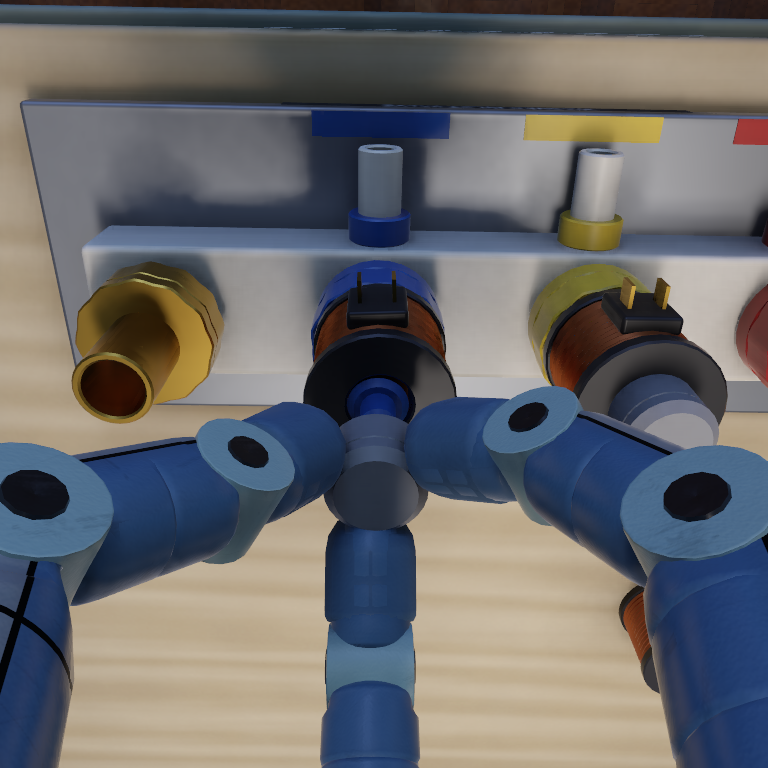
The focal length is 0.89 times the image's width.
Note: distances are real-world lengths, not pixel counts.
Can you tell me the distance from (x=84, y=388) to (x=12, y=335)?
0.10 metres

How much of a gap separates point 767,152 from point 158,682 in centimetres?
32.7

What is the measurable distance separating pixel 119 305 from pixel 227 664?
207mm

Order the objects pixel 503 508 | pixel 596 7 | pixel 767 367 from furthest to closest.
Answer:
1. pixel 596 7
2. pixel 503 508
3. pixel 767 367

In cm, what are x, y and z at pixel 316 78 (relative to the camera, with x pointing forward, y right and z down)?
(20.4, -2.0, -9.0)

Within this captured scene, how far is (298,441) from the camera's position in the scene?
114mm

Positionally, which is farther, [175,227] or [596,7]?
[596,7]

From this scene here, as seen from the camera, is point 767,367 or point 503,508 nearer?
point 767,367

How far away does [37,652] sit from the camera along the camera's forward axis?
0.06 metres

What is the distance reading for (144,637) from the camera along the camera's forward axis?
312 mm

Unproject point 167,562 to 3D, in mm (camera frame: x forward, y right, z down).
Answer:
(91, -29, 24)

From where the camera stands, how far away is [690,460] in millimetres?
83

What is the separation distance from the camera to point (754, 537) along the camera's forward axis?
7.0 centimetres

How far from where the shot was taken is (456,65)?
8.00 inches

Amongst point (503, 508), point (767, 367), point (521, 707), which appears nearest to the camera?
point (767, 367)

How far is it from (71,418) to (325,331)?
0.14 meters

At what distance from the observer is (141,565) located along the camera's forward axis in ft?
0.28

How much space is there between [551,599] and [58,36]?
0.28 meters

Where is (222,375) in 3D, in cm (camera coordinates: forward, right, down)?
(23.9, -5.6, -0.3)

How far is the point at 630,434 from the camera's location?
9.4cm

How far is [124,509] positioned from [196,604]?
0.787 ft

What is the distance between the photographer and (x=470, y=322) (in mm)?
205
